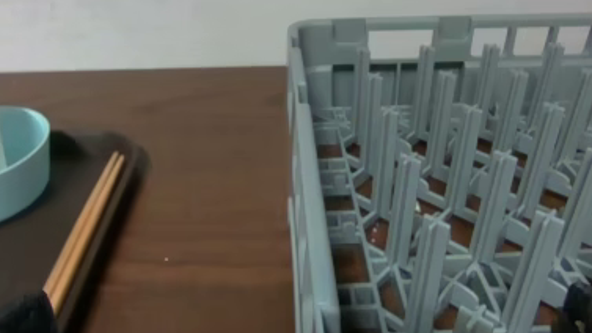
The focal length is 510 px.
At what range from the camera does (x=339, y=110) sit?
0.48 m

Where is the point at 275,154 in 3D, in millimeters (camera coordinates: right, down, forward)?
(-18, -11, 450)

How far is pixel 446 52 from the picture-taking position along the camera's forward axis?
0.46m

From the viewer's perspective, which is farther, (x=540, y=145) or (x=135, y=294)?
(x=540, y=145)

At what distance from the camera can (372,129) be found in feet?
1.41

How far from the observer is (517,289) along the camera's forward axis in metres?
0.26

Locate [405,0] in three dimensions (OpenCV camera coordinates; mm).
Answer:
(125, -189, 573)

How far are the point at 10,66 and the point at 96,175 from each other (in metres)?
0.29

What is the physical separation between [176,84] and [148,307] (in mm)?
324

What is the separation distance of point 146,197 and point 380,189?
0.595ft

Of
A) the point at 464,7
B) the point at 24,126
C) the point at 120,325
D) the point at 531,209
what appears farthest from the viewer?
the point at 464,7

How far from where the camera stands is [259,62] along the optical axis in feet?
2.01

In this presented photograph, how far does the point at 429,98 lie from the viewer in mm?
458

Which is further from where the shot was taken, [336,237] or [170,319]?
[336,237]

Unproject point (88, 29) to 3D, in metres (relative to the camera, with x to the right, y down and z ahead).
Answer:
(-0.241, -0.160, 0.585)

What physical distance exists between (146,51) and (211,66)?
7.8 centimetres

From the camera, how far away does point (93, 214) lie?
368 mm

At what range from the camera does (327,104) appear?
0.48m

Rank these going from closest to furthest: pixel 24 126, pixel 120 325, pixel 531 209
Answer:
pixel 120 325 → pixel 531 209 → pixel 24 126

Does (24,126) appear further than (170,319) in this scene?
Yes

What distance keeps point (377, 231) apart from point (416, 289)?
10.0 cm

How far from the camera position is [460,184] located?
1.183ft

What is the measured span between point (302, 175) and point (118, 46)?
43.7 centimetres
